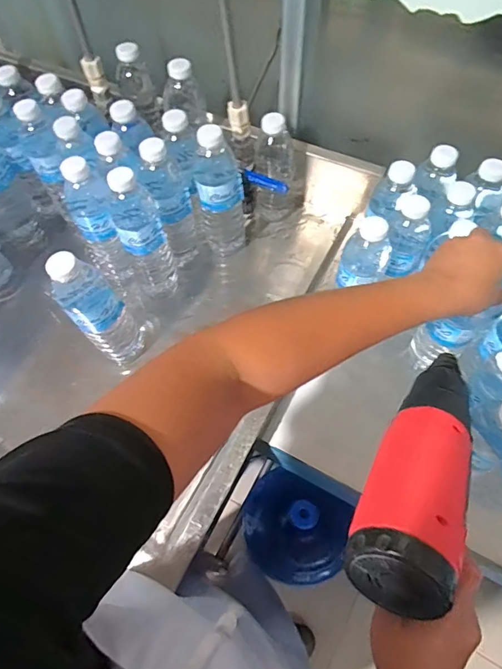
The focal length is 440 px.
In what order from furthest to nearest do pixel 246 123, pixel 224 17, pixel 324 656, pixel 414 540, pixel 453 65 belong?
pixel 324 656
pixel 453 65
pixel 246 123
pixel 224 17
pixel 414 540

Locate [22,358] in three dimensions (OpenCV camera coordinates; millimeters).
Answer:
(-406, 42, 768)

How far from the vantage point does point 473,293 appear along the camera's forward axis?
1.329ft

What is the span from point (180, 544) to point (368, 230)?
0.422 metres

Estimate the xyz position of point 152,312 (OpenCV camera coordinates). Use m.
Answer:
(-0.152, -0.034, 0.672)

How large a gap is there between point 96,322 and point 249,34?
745mm

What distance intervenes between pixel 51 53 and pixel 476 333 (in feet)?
3.367

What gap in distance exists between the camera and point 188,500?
524mm

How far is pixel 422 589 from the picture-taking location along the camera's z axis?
0.281 meters

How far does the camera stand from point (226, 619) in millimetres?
297

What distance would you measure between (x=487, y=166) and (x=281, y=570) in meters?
0.873

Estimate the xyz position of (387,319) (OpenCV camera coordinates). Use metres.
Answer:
(0.116, -0.012, 0.372)

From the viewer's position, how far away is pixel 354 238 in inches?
21.27

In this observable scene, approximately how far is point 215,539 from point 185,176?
996 millimetres

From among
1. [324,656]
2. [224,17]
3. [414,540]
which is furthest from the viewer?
[324,656]

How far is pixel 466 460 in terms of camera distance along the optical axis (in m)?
0.348

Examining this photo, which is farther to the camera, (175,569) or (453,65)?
(453,65)

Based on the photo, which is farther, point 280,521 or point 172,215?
point 280,521

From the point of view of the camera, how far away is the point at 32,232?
0.754 m

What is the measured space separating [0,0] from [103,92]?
0.460 metres

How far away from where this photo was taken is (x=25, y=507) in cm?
19.3

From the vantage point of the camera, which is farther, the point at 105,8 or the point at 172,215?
the point at 105,8

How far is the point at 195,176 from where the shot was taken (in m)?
0.605
